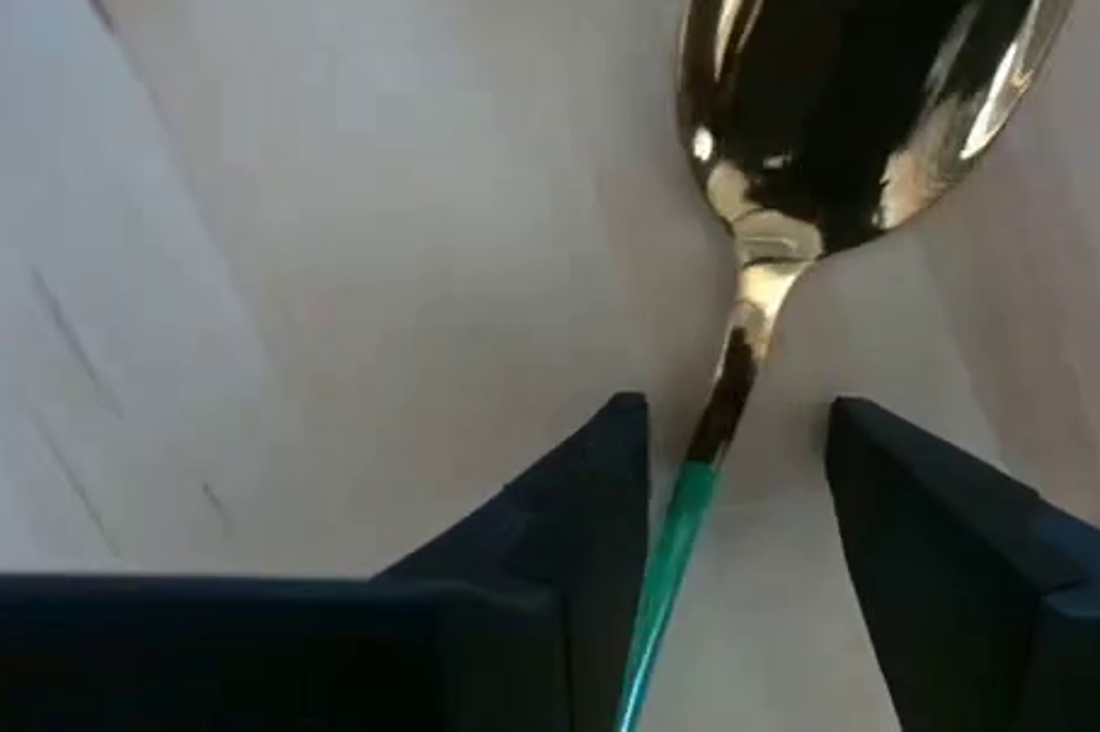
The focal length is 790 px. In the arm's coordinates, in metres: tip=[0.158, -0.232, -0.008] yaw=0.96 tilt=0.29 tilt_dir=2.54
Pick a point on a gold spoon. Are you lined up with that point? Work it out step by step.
Gold spoon: at (878, 39)
Going straight down, the gripper lands at: (726, 440)
Error right in the image ≈ 0.016 m
Error up in the image ≈ 0.050 m
Image right, in the arm's axes = (cos(yaw), sin(yaw)) = (cos(0.96), sin(0.96)) = (0.574, 0.819)
Image up, in the arm's axes = (-sin(yaw), cos(yaw)) = (-0.819, 0.574)
Move = error right × image right + error up × image up = 0.016 × (0.574, 0.819) + 0.050 × (-0.819, 0.574) = (-0.032, 0.042) m
Target = tip + move = (0.158, -0.232) + (-0.032, 0.042) = (0.126, -0.190) m
Distance to move = √((-0.032)² + 0.042²) = 0.053 m
Lined up (within 0.02 m)? 0.053 ≥ 0.02, so no
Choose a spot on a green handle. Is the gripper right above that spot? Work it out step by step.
Green handle: at (669, 565)
Going straight down, the gripper lands at: (726, 440)
Error right in the image ≈ -0.008 m
Error up in the image ≈ -0.018 m
Image right, in the arm's axes = (cos(yaw), sin(yaw)) = (cos(0.96), sin(0.96)) = (0.574, 0.819)
Image up, in the arm's axes = (-sin(yaw), cos(yaw)) = (-0.819, 0.574)
Move = error right × image right + error up × image up = -0.008 × (0.574, 0.819) + (-0.018) × (-0.819, 0.574) = (0.010, -0.017) m
Target = tip + move = (0.158, -0.232) + (0.010, -0.017) = (0.168, -0.249) m
Distance to move = √(0.010² + (-0.017)²) = 0.01972 m
Lined up (within 0.02 m)? 0.01972 < 0.02, so yes
